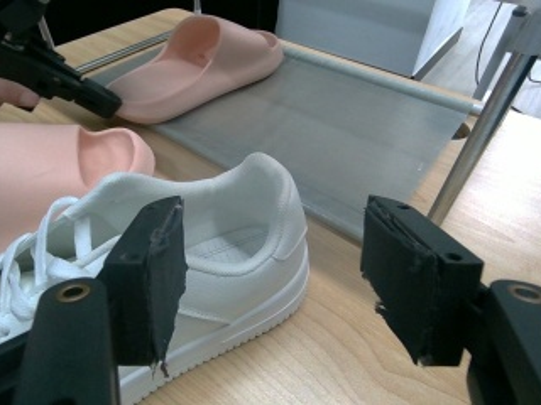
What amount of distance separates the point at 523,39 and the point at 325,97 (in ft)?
0.976

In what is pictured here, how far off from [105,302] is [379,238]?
0.208ft

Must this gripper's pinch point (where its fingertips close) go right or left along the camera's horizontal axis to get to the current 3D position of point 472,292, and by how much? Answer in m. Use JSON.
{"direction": "right", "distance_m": 0.038}

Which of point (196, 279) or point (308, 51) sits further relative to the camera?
point (308, 51)

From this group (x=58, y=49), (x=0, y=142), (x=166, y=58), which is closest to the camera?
(x=0, y=142)

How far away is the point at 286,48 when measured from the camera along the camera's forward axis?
540mm

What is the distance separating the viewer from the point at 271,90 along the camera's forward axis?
46.3cm

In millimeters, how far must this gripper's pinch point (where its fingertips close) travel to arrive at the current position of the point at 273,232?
89

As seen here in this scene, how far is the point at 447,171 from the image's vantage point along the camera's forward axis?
1.200ft

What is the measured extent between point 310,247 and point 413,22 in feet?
5.325

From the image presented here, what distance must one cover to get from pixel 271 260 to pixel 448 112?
345 mm

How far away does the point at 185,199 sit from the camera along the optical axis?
226 millimetres

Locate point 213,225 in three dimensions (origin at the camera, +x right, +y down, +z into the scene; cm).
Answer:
(-4.0, 1.6, 25.7)

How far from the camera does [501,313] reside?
0.064 m

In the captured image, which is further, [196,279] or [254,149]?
[254,149]

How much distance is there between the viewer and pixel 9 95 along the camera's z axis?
293mm

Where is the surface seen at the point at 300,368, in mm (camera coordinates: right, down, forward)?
(18, 103, 228)

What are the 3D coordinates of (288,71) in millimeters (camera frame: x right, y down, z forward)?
(23, -178, 500)

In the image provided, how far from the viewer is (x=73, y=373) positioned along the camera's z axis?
0.158 feet

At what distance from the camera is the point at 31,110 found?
324 millimetres

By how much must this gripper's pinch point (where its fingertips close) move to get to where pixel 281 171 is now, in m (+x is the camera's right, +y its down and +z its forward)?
(0.006, -0.024, 0.095)

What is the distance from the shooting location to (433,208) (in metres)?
0.241

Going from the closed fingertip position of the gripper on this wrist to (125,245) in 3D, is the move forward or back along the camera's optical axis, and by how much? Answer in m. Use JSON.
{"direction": "back", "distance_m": 0.037}

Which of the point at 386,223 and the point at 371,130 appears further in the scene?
the point at 371,130

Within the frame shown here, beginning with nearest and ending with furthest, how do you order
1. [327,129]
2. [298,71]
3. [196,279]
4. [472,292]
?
[472,292] < [196,279] < [327,129] < [298,71]

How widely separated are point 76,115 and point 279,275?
13.58 inches

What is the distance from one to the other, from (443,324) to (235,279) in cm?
12.6
